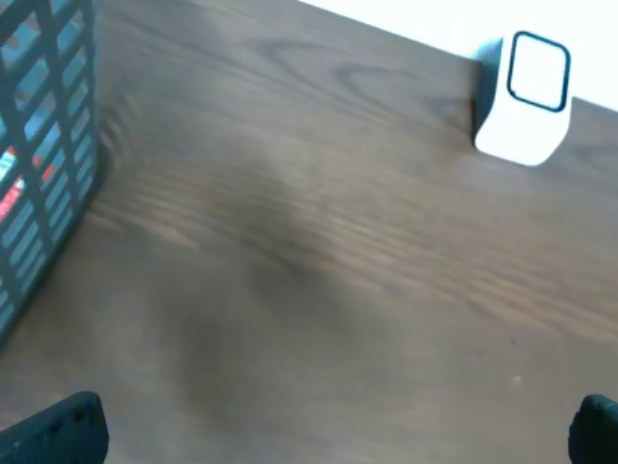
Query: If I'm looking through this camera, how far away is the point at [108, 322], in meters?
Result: 0.36 m.
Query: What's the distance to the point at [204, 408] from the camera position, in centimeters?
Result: 35 cm.
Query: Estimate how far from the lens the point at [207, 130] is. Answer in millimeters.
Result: 465 mm.
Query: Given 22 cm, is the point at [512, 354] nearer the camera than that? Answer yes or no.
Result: No.
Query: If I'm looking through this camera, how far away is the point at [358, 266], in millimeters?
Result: 432 mm.
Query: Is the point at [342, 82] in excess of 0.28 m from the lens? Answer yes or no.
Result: Yes.
